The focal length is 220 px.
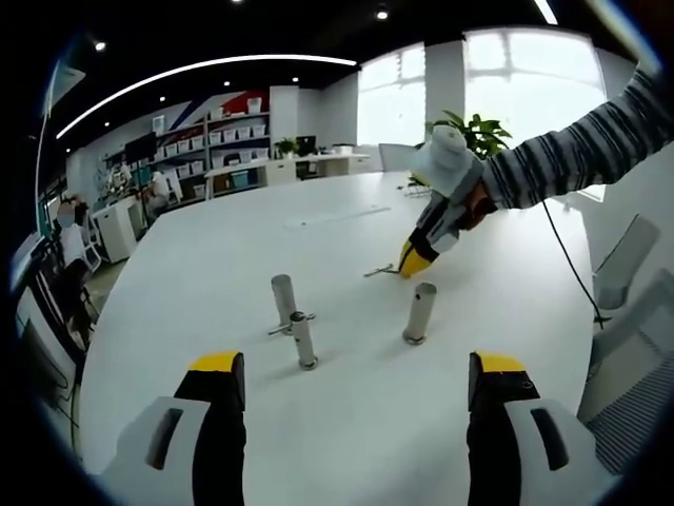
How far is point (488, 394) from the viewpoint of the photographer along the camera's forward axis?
0.210 ft

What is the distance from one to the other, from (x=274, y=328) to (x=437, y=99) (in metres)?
3.214

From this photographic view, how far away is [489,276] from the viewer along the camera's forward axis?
12.27 inches

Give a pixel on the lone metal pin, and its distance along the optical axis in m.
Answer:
(420,312), 0.192 m

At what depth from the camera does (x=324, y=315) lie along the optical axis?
247 millimetres

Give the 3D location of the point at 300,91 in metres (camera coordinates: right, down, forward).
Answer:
(-1.275, -4.205, 4.389)

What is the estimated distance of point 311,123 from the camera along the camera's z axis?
192.16 inches

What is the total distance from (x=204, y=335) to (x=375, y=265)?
0.262 meters

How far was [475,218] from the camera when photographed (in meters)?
0.238

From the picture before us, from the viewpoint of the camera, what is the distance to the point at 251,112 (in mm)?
3862

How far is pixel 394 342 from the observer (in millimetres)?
212

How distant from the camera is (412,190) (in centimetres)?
84.9

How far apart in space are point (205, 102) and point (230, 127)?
42.02 inches

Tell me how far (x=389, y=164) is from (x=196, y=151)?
14.864 feet

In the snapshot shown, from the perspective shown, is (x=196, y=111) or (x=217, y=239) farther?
(x=196, y=111)

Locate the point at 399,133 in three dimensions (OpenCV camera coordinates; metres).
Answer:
(0.795, -2.025, 3.182)

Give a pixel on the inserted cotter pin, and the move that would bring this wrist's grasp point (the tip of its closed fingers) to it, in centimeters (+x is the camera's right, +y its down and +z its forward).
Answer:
(282, 328), offset (-7.6, 1.7, 10.5)

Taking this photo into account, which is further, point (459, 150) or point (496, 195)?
point (496, 195)

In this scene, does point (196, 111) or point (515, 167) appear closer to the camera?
point (515, 167)
